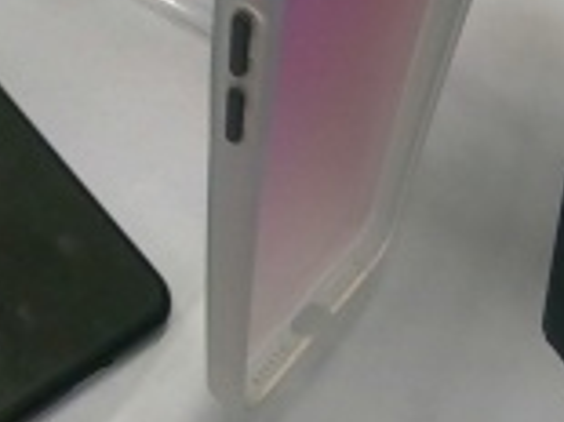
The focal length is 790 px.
Q: How far do you reckon point (x=500, y=190) is from the black phone case at (x=12, y=154)? No need to be exact. Don't use digits.
A: twenty-one centimetres
Q: Where along the depth axis is point (x=431, y=332), counting from the camera? No need to be exact. Don't use digits.
A: twenty-nine centimetres
Q: Camera-to-point (x=20, y=376) range? No need to be exact. Don't use digits.
A: twenty-one centimetres
